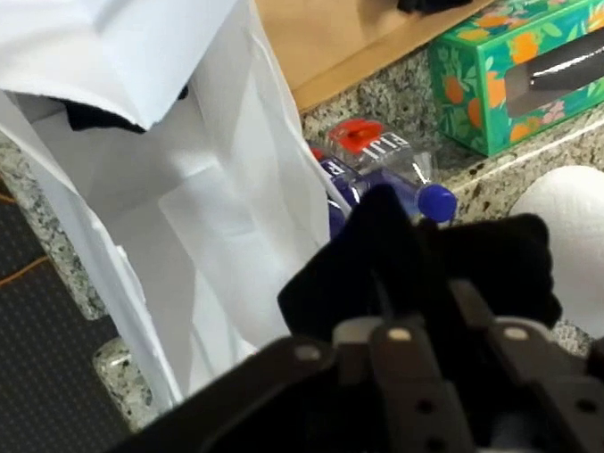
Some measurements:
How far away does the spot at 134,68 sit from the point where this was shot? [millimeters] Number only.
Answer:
295
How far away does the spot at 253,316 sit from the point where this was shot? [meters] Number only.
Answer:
0.379
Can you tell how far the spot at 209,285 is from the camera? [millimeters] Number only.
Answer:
425
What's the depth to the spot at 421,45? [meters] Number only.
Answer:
0.695
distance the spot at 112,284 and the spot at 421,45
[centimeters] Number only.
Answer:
47.6
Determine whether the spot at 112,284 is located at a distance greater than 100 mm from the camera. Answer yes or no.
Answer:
yes
